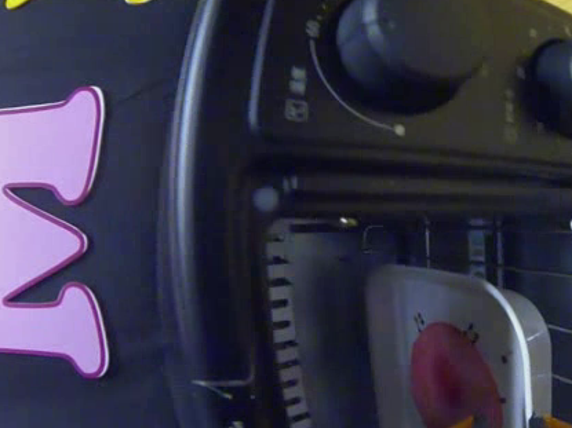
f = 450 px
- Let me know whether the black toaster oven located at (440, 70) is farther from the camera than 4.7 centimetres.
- Yep
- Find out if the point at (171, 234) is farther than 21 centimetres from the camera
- Nope
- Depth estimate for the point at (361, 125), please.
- 10.1 centimetres
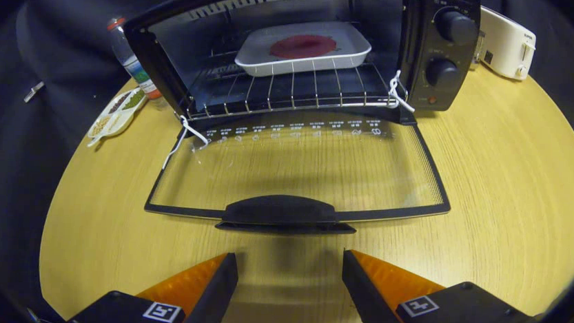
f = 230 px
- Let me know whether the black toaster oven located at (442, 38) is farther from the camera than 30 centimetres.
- Nope
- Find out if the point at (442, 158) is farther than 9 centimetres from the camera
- Yep
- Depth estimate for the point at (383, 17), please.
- 19.9 centimetres
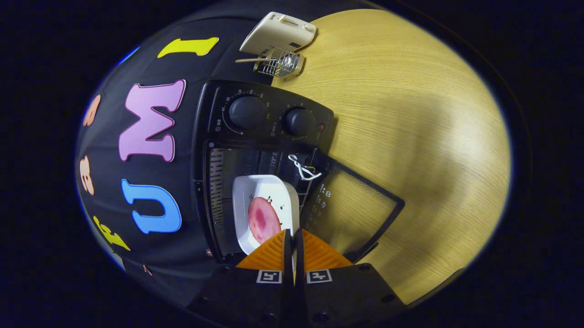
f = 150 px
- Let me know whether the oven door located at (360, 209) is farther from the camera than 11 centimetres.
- Yep
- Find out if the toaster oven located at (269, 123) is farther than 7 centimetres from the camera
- Yep
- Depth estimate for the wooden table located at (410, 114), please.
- 13.1 centimetres
